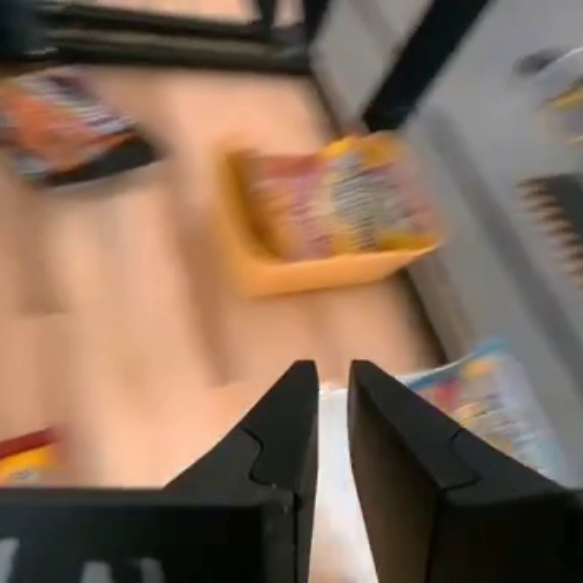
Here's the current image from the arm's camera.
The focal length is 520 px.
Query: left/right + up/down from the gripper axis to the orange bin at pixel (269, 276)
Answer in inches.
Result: Left by 1.0 inches; down by 3.4 inches.
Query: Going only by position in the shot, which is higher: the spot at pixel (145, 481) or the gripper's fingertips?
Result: The gripper's fingertips.
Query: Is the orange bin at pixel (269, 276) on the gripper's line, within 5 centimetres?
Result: No.
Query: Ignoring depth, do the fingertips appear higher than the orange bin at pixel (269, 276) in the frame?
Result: No.
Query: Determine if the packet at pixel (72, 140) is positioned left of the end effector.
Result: Yes.
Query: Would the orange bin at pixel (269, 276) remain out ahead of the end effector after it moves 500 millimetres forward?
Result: No.
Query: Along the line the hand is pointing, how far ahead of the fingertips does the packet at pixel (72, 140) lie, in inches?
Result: 14.6 inches.
